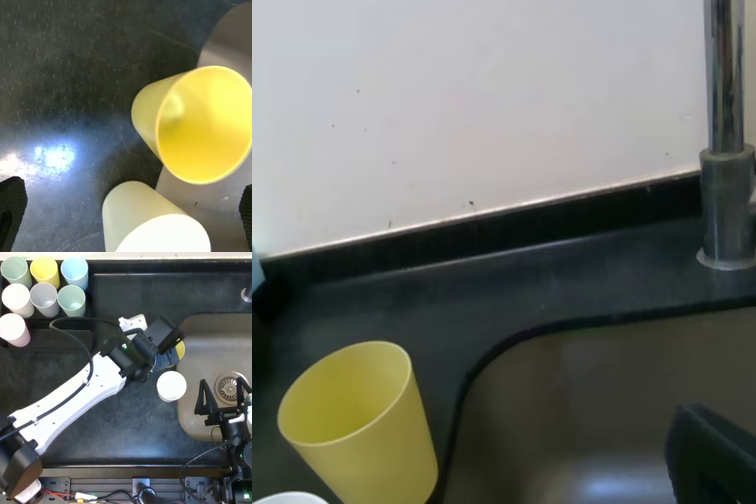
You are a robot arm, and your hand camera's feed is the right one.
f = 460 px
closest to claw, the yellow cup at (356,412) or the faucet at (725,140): The yellow cup
